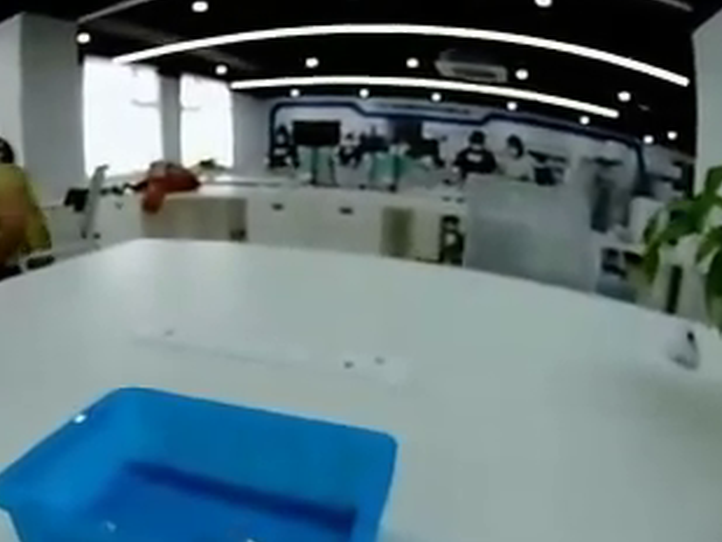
What's the camera's distance to point (x=370, y=391), in cm? 41.1 centimetres
So how far away from us is point (x=106, y=498) in this picture, in cm? 22.8 centimetres
what is distance of point (x=452, y=146) to the camera
In cm, please. 538.0 centimetres
What's the distance to point (x=87, y=244) from the camera position, in cm? 199.4 centimetres
From where this photo was taken, how far away is point (x=78, y=367), in cm? 40.3 centimetres
